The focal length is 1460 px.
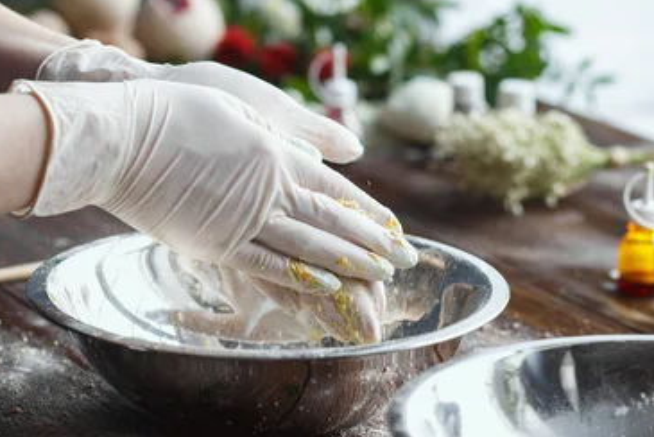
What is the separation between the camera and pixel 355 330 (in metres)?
1.18

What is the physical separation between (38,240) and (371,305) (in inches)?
26.3

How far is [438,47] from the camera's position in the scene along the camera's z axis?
2383 millimetres

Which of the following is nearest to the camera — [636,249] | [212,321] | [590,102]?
[212,321]

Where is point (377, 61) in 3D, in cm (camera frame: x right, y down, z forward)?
(8, -25, 230)

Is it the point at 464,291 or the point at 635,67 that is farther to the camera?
the point at 635,67

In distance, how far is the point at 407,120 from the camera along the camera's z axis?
207 centimetres

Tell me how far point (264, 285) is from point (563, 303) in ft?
1.46

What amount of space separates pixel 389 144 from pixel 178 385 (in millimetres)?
1046

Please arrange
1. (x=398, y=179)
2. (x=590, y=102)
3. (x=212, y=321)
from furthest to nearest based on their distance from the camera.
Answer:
(x=590, y=102) → (x=398, y=179) → (x=212, y=321)

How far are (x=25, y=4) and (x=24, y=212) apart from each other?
1.56 m

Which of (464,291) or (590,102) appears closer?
(464,291)

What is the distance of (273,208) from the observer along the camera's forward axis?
115 cm

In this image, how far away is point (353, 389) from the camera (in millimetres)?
1132

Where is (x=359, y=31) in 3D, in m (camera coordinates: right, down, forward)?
(0.05, -0.31, 2.42)

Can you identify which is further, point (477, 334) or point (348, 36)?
point (348, 36)

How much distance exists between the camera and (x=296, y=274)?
1.16 meters

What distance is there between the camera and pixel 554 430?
1.09 m

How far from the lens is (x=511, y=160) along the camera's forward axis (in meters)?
1.83

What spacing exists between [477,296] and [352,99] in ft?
2.91

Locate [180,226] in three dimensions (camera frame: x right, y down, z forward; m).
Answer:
(-0.12, 0.01, 1.16)

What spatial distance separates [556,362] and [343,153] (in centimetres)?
31

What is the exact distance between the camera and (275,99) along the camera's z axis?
4.31 feet
